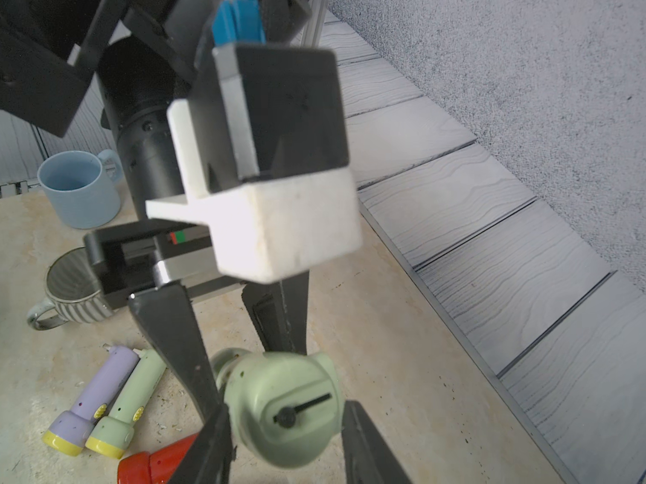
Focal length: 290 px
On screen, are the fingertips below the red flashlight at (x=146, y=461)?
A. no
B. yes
A
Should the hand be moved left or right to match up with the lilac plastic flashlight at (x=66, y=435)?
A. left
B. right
A
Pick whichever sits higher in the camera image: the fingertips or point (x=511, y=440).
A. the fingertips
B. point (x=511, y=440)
A
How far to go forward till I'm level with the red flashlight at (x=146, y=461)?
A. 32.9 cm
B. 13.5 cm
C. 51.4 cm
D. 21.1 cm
B
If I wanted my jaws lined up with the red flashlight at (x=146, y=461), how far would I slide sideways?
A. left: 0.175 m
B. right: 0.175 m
A
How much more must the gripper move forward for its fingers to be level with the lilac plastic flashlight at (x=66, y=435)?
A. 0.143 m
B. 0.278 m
A
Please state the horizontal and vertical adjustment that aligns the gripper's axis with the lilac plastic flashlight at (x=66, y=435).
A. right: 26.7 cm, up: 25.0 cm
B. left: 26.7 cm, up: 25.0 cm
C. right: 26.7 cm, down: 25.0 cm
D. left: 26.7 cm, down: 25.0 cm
D
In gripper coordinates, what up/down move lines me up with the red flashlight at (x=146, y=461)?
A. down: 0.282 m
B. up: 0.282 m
A
